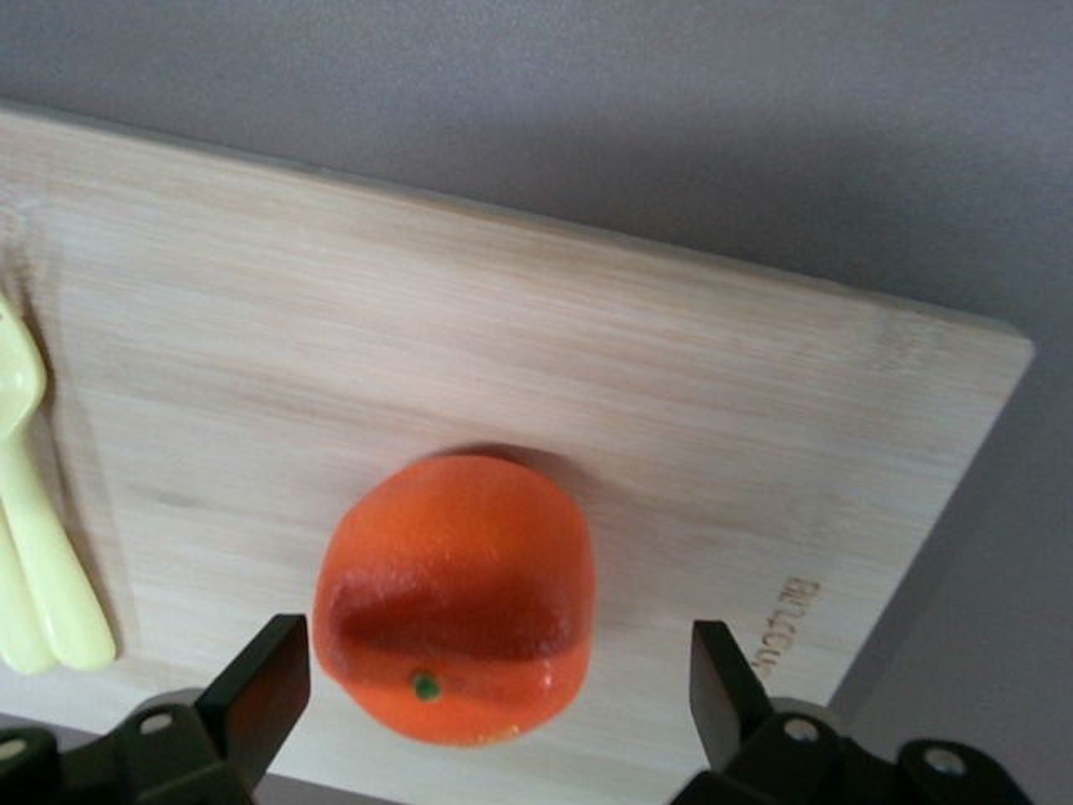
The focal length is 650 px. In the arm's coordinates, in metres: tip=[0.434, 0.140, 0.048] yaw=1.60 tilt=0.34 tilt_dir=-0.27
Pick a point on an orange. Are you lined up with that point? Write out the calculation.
Orange: at (456, 597)
Spot straight below the gripper: (501, 655)
Gap right in the picture ≈ -0.007 m
Gap up in the picture ≈ 0.026 m
Picture right, in the arm's axes = (cos(yaw), sin(yaw)) = (cos(1.60), sin(1.60)) = (-0.029, 1.000)
Picture up, in the arm's axes = (-sin(yaw), cos(yaw)) = (-1.000, -0.029)
Move = gap right · picture right + gap up · picture up = -0.007 · (-0.029, 1.000) + 0.026 · (-1.000, -0.029) = (-0.026, -0.008) m
New position = tip + move = (0.434, 0.140) + (-0.026, -0.008) = (0.408, 0.132) m
Length of the move = √((-0.026)² + (-0.008)²) = 0.027 m
Lined up (within 0.02 m)? 0.027 ≥ 0.02, so no
